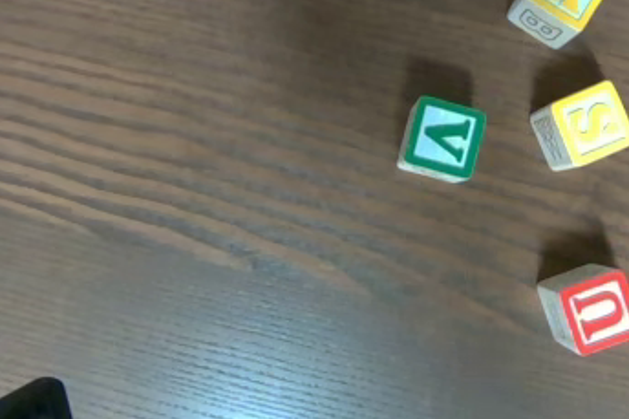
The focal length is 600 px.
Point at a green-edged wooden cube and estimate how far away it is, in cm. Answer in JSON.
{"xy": [447, 127], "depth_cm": 25.7}
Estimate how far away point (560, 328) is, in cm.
27.1
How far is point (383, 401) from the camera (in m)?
0.284
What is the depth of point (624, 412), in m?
0.286
